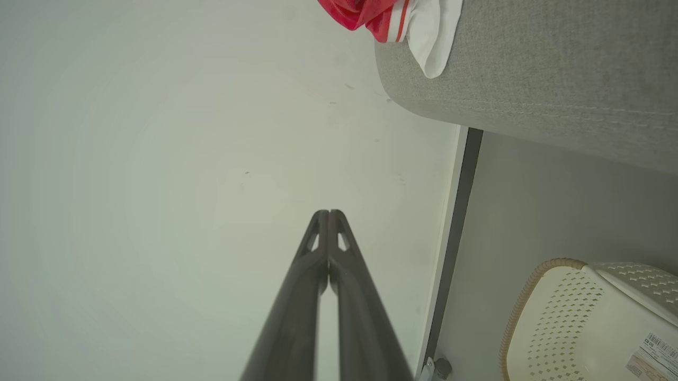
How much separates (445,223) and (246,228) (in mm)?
546

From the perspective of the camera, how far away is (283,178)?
62.7cm

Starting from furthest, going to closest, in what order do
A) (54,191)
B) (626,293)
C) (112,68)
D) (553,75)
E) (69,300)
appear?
(69,300) → (54,191) → (112,68) → (626,293) → (553,75)

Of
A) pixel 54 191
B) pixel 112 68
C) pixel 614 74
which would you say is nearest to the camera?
pixel 614 74

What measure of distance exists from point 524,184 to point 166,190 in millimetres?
802

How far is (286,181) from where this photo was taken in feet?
2.068

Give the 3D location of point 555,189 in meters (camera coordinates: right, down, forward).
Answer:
(0.405, -0.038, 0.476)

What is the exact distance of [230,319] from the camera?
0.804 m

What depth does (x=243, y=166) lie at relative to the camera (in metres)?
0.602

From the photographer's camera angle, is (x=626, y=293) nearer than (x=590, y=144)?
No

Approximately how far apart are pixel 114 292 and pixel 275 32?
79.2 centimetres

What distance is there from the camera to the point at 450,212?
71.2 centimetres

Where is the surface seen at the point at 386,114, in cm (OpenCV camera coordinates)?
(10.6, -21.9, 58.9)

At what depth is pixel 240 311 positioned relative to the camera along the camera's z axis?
0.794 m

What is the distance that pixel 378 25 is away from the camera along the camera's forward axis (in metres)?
0.247

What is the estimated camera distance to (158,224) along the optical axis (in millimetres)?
633

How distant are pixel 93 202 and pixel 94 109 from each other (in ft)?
0.716

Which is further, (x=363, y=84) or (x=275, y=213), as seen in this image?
(x=275, y=213)

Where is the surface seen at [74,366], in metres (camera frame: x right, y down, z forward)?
(-0.877, 0.520, 0.794)

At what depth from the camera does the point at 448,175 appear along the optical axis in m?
0.676

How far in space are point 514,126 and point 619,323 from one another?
0.423 metres

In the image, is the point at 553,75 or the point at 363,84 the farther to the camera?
the point at 363,84

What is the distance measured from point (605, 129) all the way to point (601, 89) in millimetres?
28
